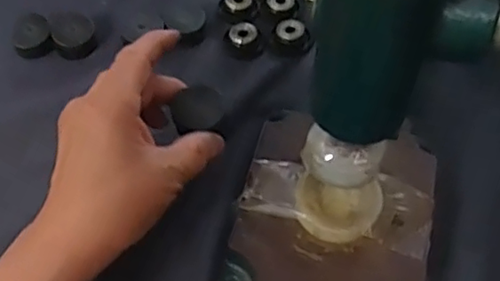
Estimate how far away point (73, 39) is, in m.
0.474
